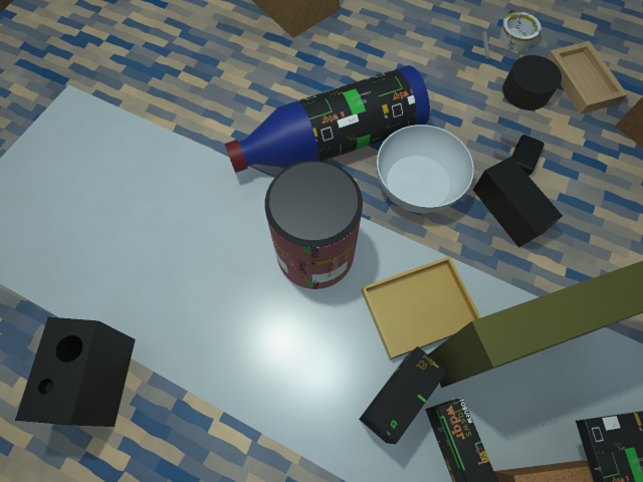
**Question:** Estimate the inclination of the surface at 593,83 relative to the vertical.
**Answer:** 90°

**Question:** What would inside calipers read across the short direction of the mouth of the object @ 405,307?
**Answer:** 0.06m

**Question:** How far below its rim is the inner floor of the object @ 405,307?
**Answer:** 0.01m

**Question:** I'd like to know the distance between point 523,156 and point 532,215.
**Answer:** 0.09m

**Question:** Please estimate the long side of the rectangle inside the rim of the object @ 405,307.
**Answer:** 0.08m

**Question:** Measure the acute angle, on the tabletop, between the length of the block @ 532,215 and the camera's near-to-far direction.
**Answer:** 29°

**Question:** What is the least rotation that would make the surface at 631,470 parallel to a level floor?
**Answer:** 27°

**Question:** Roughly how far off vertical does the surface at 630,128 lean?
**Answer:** 0°

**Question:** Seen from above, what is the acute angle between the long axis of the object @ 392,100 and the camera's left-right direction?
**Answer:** 22°

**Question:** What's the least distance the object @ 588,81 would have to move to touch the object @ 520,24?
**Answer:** 0.02m

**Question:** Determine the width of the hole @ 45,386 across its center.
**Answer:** 0.01m

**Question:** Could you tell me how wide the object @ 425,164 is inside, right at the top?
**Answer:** 0.09m

